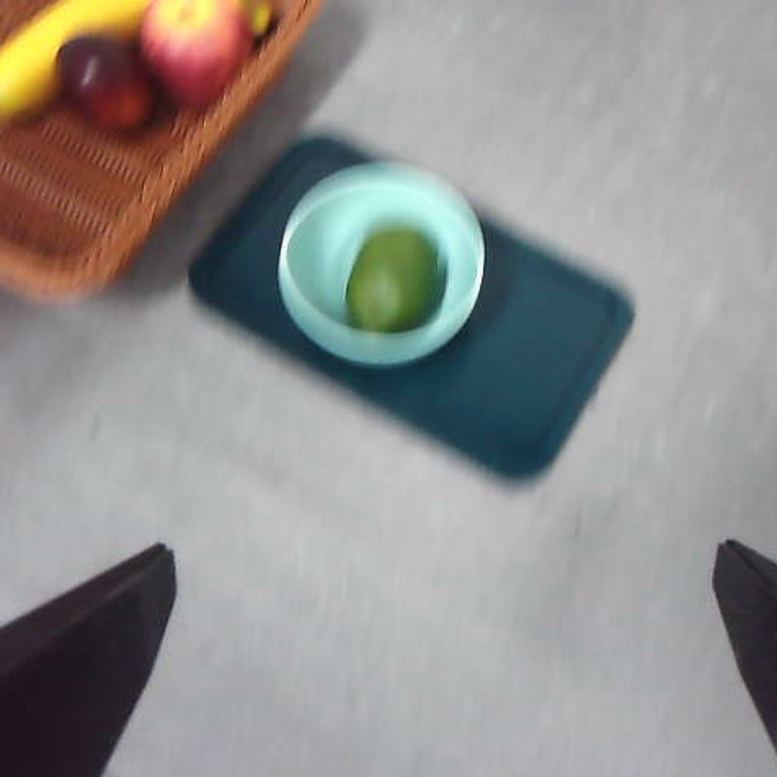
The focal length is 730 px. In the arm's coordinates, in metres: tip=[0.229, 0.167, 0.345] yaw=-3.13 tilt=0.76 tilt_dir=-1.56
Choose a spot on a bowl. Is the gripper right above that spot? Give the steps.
Bowl: at (315, 294)
Spot straight below the gripper: (440, 652)
Error right in the picture ≈ -0.078 m
Error up in the picture ≈ 0.202 m
Picture right, in the arm's axes = (cos(yaw), sin(yaw)) = (cos(-3.13), sin(-3.13)) = (-1.000, -0.012)
Picture up, in the arm's axes = (-sin(yaw), cos(yaw)) = (0.012, -1.000)
Move = error right × picture right + error up × picture up = -0.078 × (-1.000, -0.012) + 0.202 × (0.012, -1.000) = (0.080, -0.201) m
Target = tip + move = (0.229, 0.167) + (0.080, -0.201) = (0.309, -0.034) m
Length of the move = √(0.080² + (-0.201)²) = 0.216 m
Lined up (within 0.02 m)? 0.216 ≥ 0.02, so no
